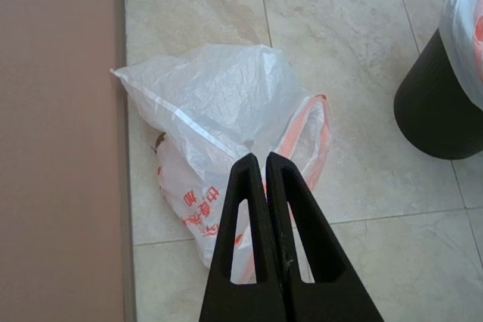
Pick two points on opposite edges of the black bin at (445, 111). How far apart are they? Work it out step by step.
Actual size ≈ 18.0 cm
Edge pixels: (410, 70), (479, 151)
Apparent size = sqrt((479 - 410)^2 + (151 - 70)^2) = 106 px
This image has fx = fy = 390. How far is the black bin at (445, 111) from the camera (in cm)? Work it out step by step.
Depth = focal length * actual size / apparent size = 390 * 18.0 / 106 = 66.2 cm
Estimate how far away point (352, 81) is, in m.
0.789
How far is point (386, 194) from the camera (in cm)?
71.2
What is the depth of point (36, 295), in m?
0.374
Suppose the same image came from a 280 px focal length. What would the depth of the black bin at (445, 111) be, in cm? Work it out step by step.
Depth = focal length * actual size / apparent size = 280 * 18.0 / 106 = 47.5 cm
